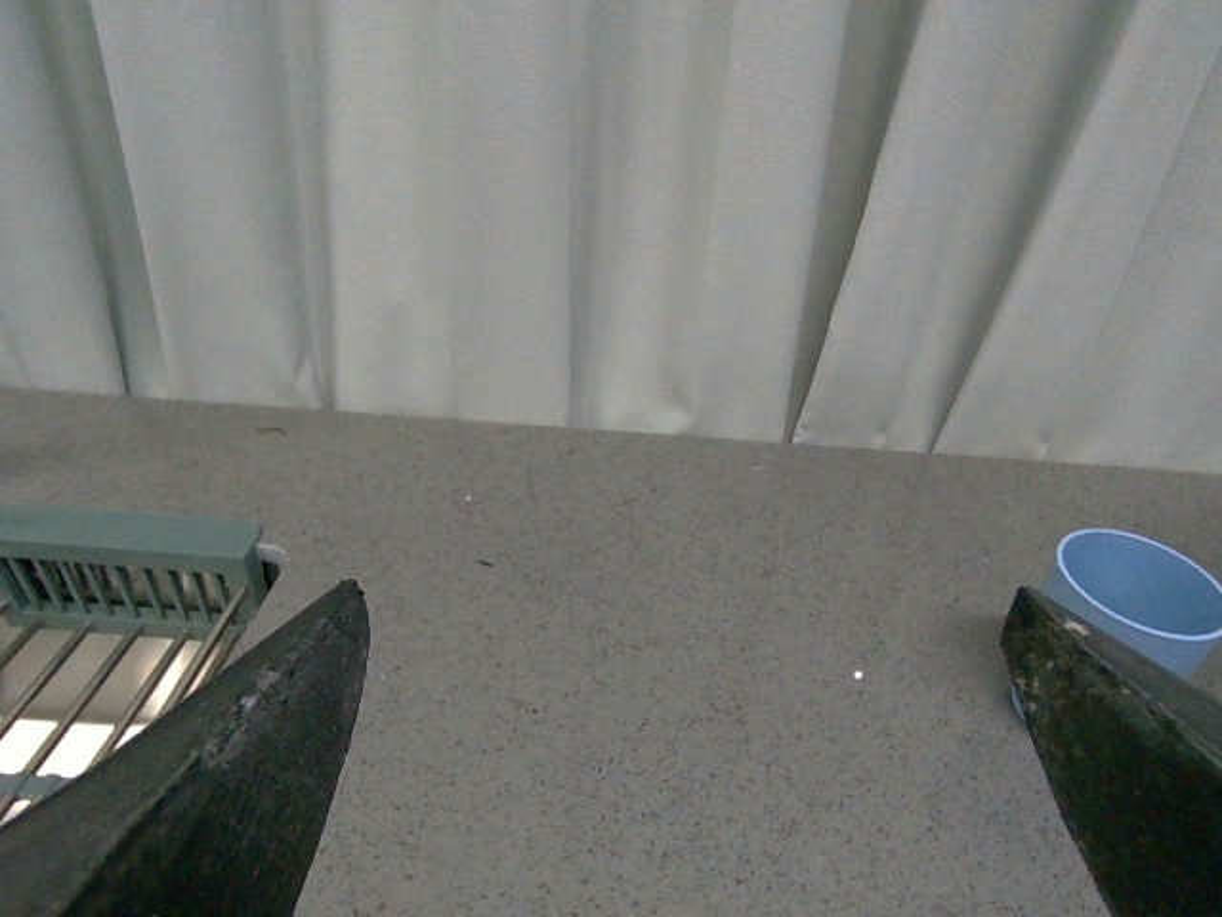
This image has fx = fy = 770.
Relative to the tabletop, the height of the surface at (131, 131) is 225 mm.
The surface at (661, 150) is 235 mm above the tabletop.
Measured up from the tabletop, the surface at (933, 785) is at 0 mm.
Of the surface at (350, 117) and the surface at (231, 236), the surface at (350, 117) is higher.
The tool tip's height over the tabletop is 272 mm.
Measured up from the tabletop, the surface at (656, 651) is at 0 mm.
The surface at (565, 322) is 101 mm above the tabletop.
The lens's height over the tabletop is 343 mm.
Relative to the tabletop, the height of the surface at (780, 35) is 313 mm.
